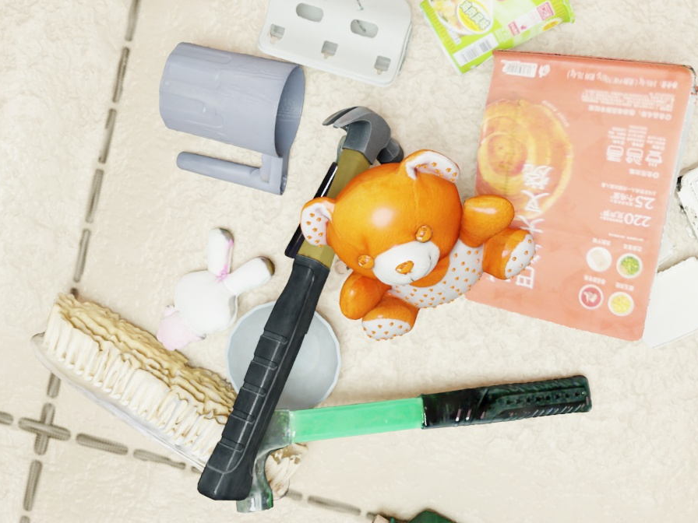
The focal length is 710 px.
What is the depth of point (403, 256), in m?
0.51
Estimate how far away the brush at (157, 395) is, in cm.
65.0
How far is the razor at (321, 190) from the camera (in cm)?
66.2
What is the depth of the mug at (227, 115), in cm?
64.0
